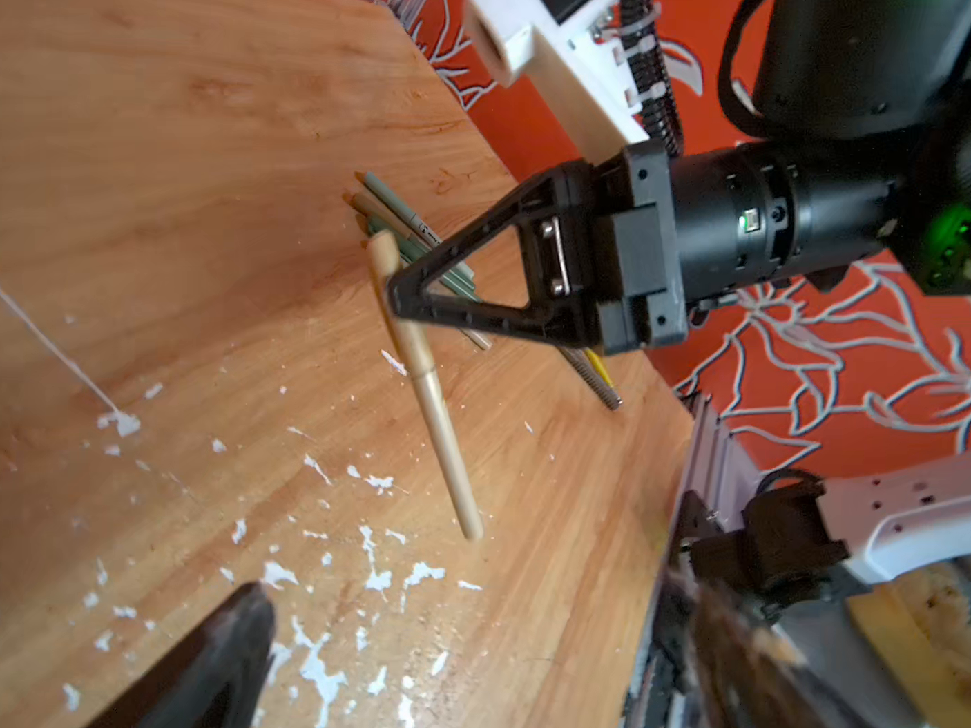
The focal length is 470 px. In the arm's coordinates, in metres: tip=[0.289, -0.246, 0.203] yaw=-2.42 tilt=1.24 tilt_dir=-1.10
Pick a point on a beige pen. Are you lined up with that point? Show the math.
Beige pen: at (439, 436)
Going straight down, the gripper lands at: (225, 693)
Error right in the picture: about 0.035 m
Error up in the picture: about 0.080 m
Picture right, in the arm's axes = (cos(yaw), sin(yaw)) = (cos(-2.42), sin(-2.42)) = (-0.751, -0.661)
Picture up, in the arm's axes = (-sin(yaw), cos(yaw)) = (0.661, -0.751)
Move = error right * picture right + error up * picture up = 0.035 * (-0.751, -0.661) + 0.080 * (0.661, -0.751) = (0.027, -0.083) m
New position = tip + move = (0.289, -0.246) + (0.027, -0.083) = (0.316, -0.329) m
Length of the move = sqrt(0.027^2 + (-0.083)^2) = 0.087 m
Lined up (within 0.02 m)? 0.087 >= 0.02, so no
